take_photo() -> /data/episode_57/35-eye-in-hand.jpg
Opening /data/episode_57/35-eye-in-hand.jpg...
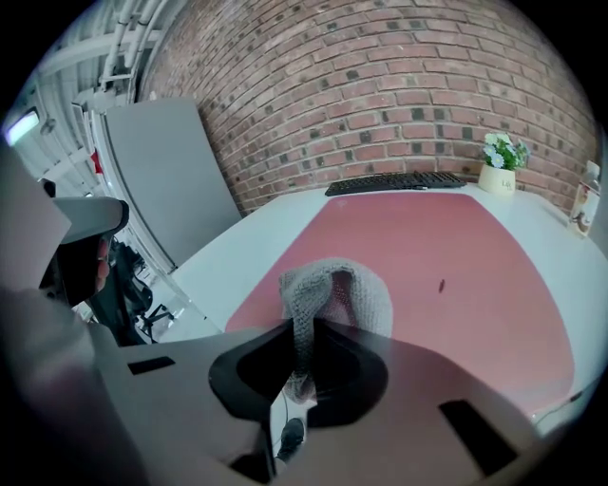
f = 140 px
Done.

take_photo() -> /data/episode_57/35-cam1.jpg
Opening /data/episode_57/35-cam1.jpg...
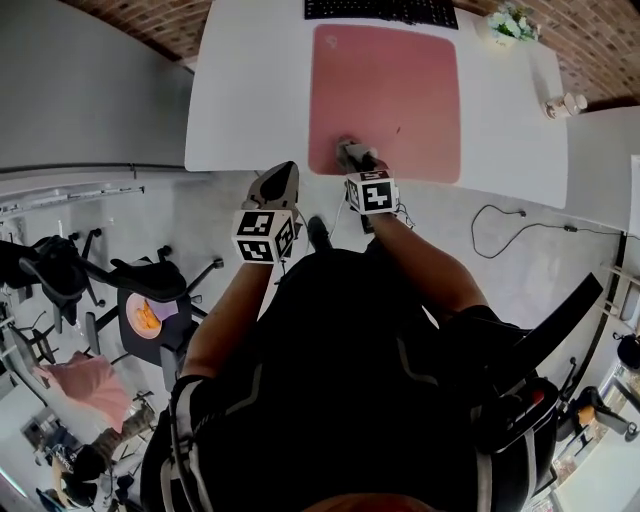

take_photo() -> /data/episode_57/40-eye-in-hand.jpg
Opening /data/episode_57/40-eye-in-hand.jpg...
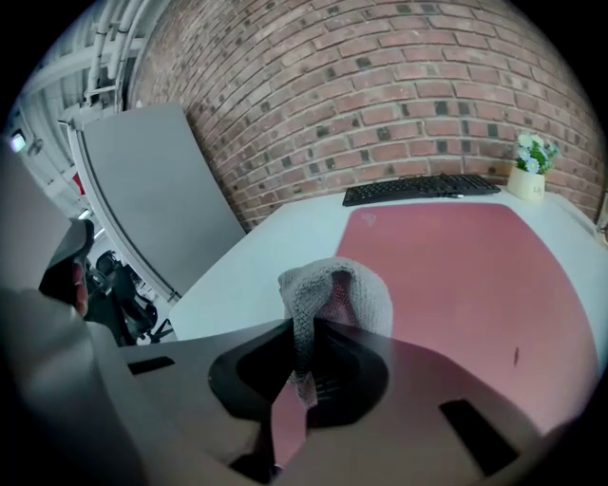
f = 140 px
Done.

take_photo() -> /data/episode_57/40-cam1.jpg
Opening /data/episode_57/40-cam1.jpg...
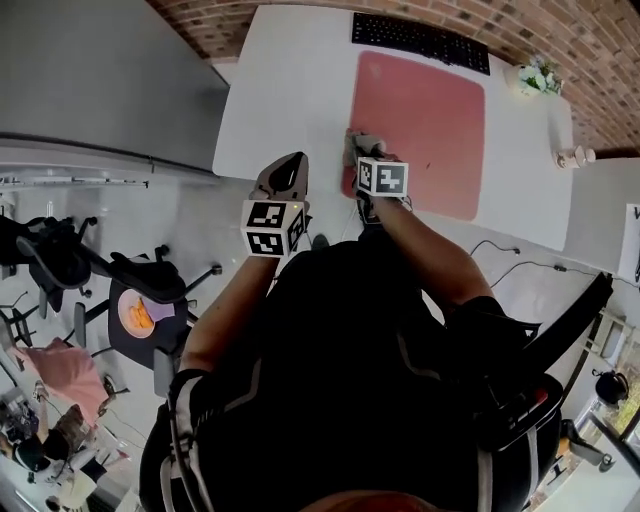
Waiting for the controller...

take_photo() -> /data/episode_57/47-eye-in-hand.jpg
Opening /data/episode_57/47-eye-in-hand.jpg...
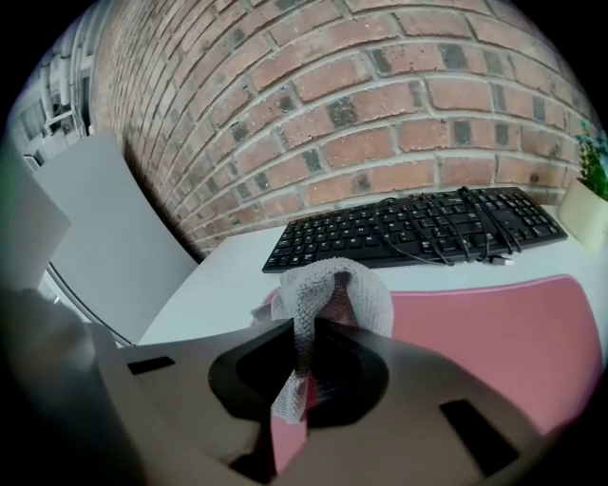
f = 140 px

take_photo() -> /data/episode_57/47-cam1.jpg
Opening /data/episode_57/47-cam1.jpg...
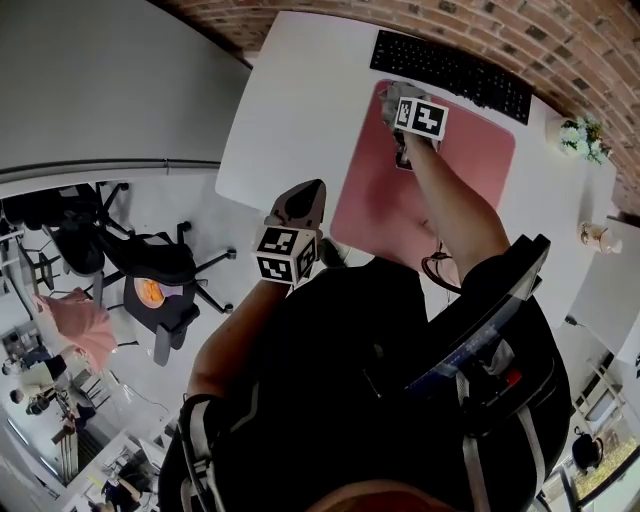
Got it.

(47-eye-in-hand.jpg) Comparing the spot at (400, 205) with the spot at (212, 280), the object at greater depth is the spot at (212, 280).
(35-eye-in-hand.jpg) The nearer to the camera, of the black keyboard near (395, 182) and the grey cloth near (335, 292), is the grey cloth.
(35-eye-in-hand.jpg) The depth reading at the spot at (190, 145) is 52.5 cm.
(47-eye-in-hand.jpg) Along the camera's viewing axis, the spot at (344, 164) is 21.5 cm out.
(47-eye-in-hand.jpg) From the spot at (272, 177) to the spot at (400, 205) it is 24.0 cm.
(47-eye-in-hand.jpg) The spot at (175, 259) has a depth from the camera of 52.4 cm.
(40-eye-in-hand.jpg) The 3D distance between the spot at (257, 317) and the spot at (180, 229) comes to 58.2 cm.
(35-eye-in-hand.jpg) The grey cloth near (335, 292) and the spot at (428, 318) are 9.5 cm apart.
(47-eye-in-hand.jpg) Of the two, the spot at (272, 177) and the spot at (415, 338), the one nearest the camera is the spot at (415, 338).
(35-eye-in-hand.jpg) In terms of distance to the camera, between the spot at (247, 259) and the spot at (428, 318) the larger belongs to the spot at (247, 259).
